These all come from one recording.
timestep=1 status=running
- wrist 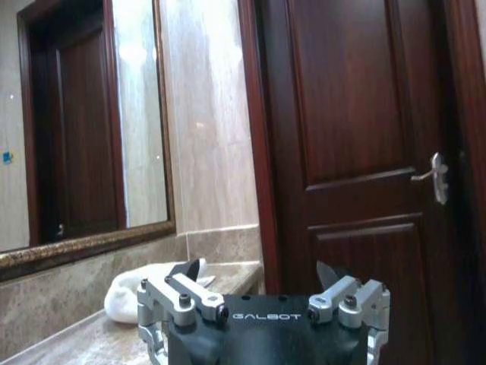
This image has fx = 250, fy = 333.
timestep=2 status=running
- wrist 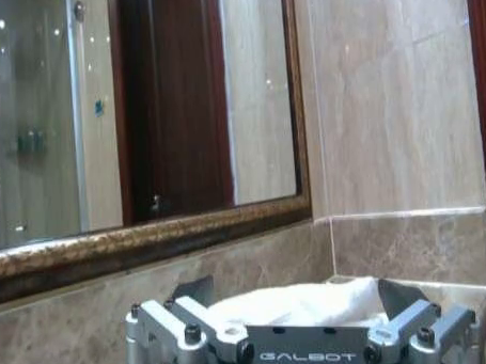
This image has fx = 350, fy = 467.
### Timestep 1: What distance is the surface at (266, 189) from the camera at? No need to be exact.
Roughly 108 cm.

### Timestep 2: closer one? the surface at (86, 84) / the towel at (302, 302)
The towel at (302, 302).

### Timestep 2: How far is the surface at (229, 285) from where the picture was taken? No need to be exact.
Roughly 67 cm.

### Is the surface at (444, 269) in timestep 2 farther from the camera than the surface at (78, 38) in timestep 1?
No.

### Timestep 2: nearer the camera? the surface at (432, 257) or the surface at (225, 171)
The surface at (432, 257).

